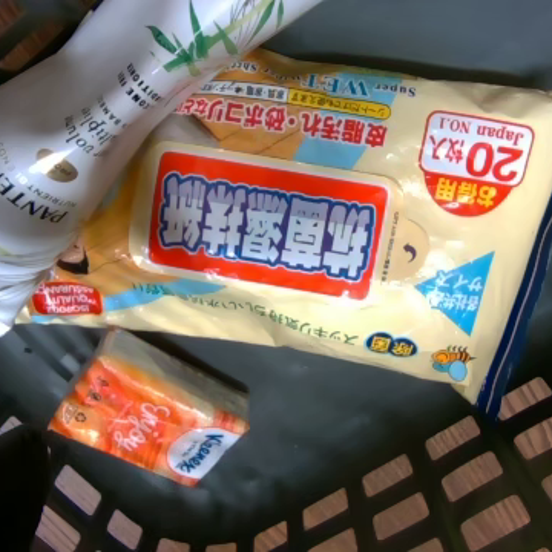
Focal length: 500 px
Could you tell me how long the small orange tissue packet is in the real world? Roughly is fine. About 72 millimeters, I think.
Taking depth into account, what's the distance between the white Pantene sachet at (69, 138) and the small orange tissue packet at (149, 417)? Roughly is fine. Roughly 126 millimeters in a straight line.
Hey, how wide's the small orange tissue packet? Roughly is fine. 52 millimeters wide.
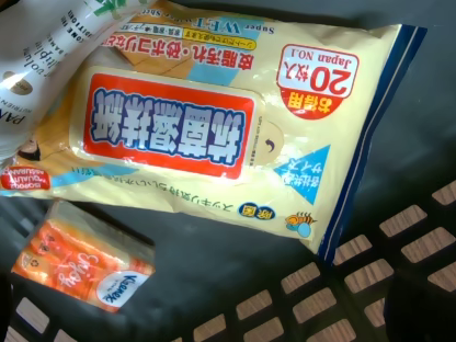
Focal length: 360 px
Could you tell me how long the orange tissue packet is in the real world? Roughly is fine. About 71 millimeters, I think.
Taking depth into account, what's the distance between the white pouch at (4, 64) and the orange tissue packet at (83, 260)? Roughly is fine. Roughly 123 millimeters in a straight line.
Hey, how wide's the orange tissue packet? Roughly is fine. 50 millimeters wide.
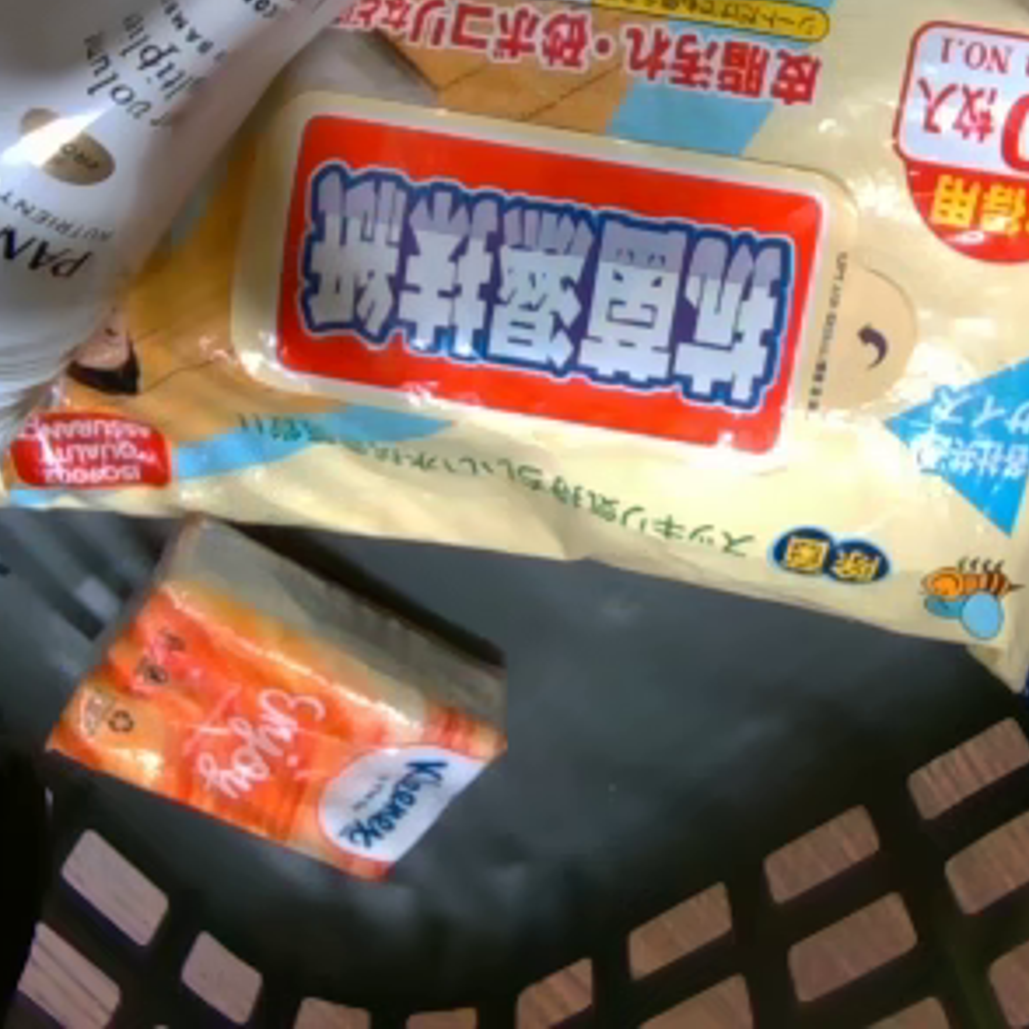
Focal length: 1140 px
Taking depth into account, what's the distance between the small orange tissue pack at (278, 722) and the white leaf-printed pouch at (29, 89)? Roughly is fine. Roughly 125 millimeters in a straight line.
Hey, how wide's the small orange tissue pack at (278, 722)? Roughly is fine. 72 millimeters wide.
